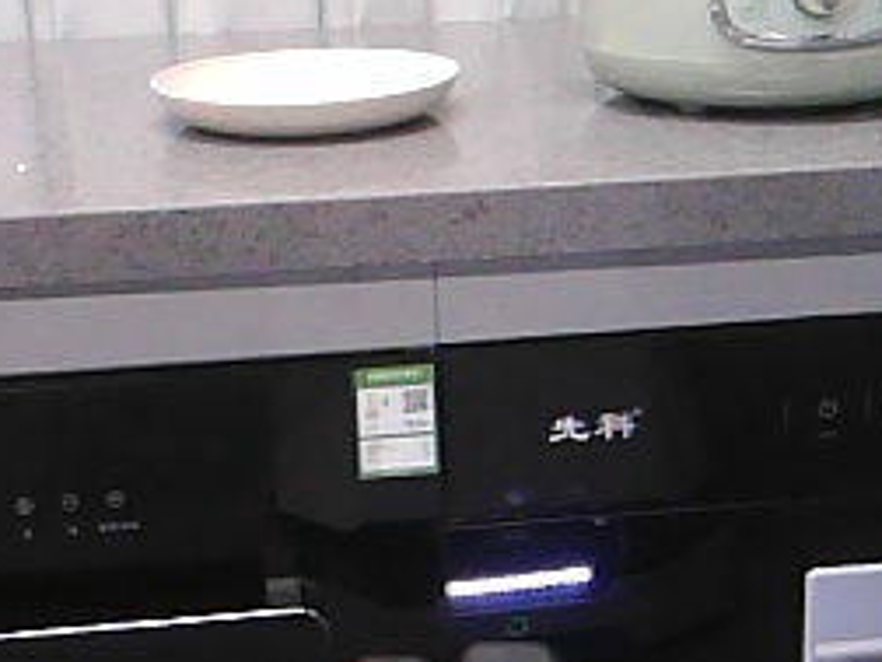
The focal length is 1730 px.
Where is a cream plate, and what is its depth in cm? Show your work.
Location: (278, 110)
Edge pixels: (163, 98), (449, 86)
Size in pixels = √((449 - 163)² + (98 - 86)²) = 286 px
Physical size ≈ 17.4 cm
Distance from the camera = focal length · physical size / size in pixels = 1730 · 17.4 / 286 = 105.3 cm
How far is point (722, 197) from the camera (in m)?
0.932
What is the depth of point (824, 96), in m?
1.033
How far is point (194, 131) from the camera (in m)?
1.085
